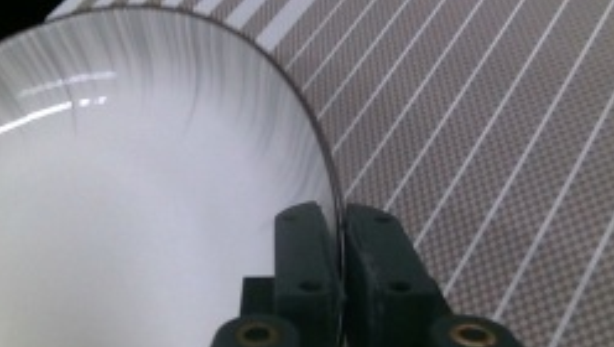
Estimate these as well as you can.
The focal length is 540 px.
So how far away from us is the point at column 592, row 110 in this picture? (Unit: metres)
0.143 meters
Find the depth of the point at column 419, row 316. (Unit: metres)
0.075 meters
Quick one: depth of the point at column 602, row 189? (Unit: metres)
0.129 meters
How far away from the viewer does the point at column 82, row 125 sit? (Unit: metres)
0.196 meters
what depth is the point at column 186, row 142 at
(Unit: metres)
0.182 meters
How far off is the point at column 449, row 30 from whoever took this picture? (Unit: metres)
0.176 meters
What's the depth to the point at column 169, row 328? (Unit: metres)
0.155 meters
